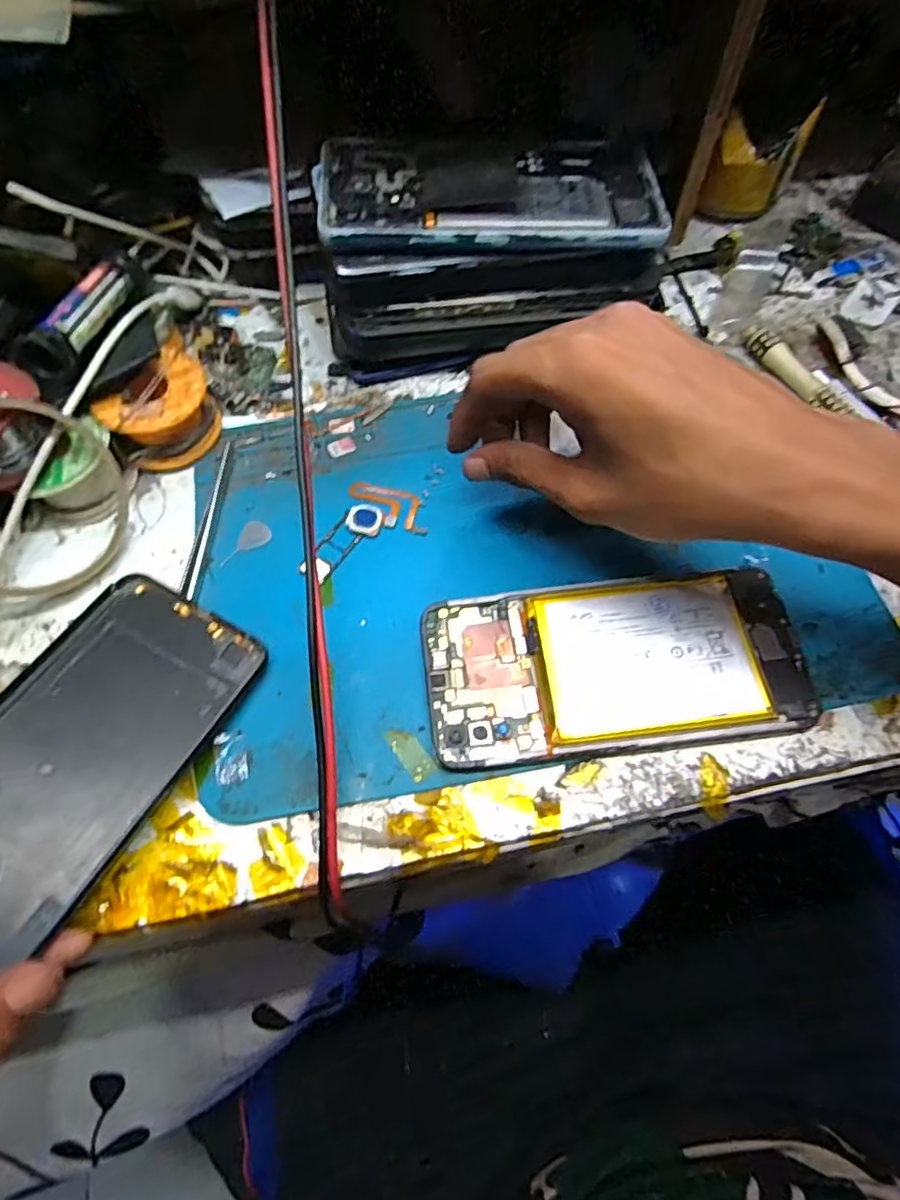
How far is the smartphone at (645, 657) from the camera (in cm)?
25.5
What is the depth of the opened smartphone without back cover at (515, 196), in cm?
28.6
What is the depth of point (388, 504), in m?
0.293
